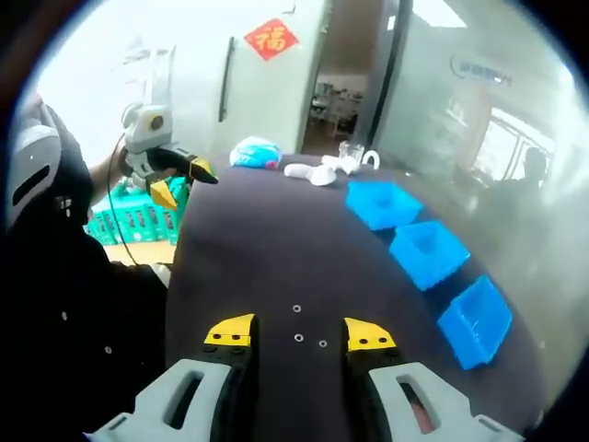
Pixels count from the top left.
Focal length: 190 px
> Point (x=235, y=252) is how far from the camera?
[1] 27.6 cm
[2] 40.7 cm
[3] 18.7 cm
[1]
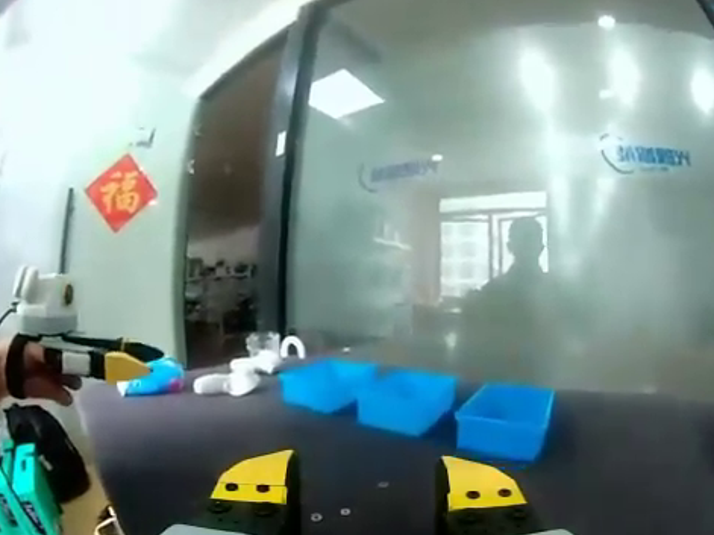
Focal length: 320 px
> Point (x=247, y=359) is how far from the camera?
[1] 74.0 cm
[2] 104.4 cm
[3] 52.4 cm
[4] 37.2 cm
[1]
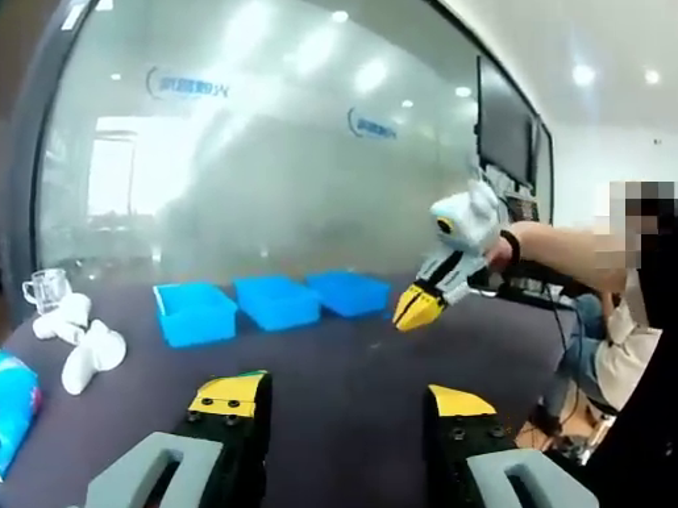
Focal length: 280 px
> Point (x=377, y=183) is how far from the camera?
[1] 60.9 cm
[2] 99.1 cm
[2]
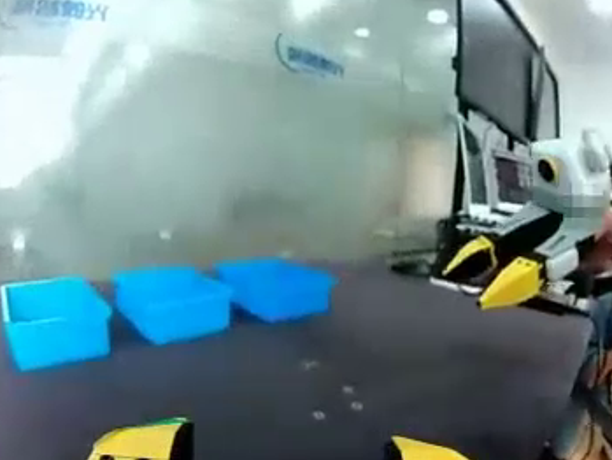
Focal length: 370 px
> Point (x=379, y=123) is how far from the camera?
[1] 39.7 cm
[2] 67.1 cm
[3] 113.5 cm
[3]
